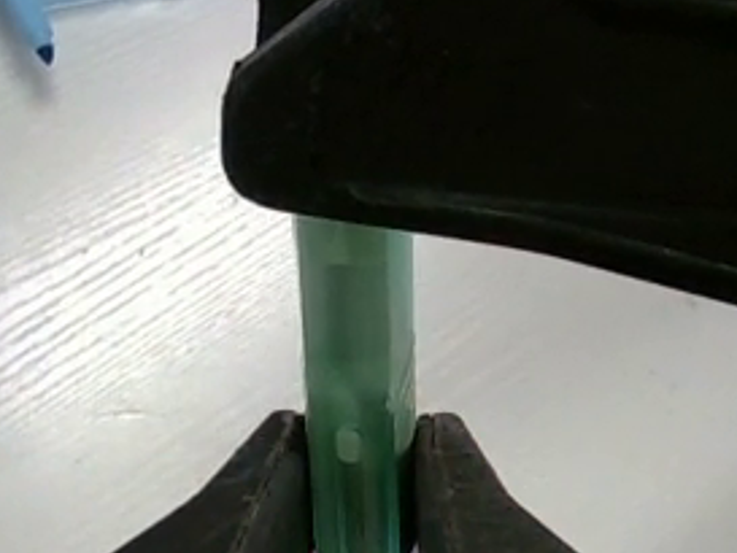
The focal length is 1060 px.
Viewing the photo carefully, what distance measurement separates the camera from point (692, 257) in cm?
9.3

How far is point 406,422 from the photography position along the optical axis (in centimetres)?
12.9

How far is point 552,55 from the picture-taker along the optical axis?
0.088 m

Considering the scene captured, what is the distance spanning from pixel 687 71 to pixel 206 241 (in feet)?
0.966

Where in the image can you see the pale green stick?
(355, 330)

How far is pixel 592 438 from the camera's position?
1.231ft

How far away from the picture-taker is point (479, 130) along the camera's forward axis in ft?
0.305

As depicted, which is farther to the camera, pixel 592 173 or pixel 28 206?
pixel 28 206

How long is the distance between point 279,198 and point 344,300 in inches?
1.13

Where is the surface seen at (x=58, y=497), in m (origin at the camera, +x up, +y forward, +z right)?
(-0.068, 0.326, -0.095)

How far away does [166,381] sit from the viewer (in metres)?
0.347

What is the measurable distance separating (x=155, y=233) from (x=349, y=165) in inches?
10.92

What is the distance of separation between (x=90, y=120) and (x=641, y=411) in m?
0.223

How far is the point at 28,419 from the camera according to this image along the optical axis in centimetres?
33.2

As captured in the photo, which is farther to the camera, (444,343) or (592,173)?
(444,343)

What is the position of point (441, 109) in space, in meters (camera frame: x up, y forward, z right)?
(0.015, 0.093, 0.006)

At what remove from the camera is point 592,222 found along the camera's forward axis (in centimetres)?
9.5

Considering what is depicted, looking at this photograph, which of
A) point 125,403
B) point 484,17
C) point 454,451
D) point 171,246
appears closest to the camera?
point 484,17
